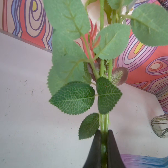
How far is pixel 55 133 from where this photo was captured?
0.292 m

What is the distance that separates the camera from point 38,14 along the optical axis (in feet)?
1.335

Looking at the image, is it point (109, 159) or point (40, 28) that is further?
point (40, 28)

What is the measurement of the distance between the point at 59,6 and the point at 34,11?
41.2 centimetres

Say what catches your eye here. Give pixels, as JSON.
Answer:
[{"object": "clear ribbed glass vase", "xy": [159, 128]}]

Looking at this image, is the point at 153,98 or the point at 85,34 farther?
the point at 153,98

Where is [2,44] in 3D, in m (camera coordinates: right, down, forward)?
(-0.281, -0.132, 0.401)

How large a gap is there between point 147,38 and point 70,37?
0.066 m

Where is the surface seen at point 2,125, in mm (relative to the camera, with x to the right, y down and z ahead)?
(-185, 92, 267)

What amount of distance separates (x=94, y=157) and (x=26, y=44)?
1.613 feet

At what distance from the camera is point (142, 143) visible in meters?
0.375

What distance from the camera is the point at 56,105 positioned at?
81 mm

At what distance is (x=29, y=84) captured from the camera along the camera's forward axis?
0.349m

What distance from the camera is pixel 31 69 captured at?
384 mm

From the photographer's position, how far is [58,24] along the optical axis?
3.33 inches

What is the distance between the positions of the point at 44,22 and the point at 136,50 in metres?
0.452

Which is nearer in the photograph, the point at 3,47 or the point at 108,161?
the point at 108,161

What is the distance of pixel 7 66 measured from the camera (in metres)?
0.359
